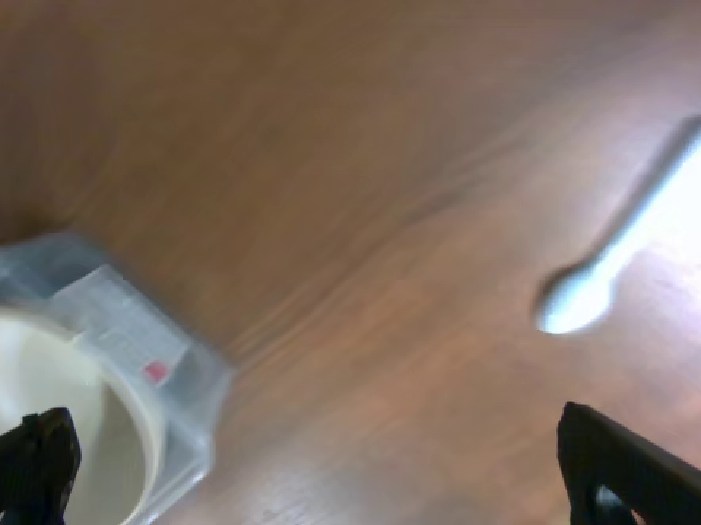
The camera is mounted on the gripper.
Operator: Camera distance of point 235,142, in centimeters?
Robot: about 30.3 centimeters
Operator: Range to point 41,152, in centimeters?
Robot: about 30.6 centimeters
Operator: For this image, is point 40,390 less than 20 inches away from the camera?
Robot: yes
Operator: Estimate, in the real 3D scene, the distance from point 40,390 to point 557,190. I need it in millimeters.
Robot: about 389 millimeters
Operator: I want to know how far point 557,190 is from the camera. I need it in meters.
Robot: about 0.311 meters
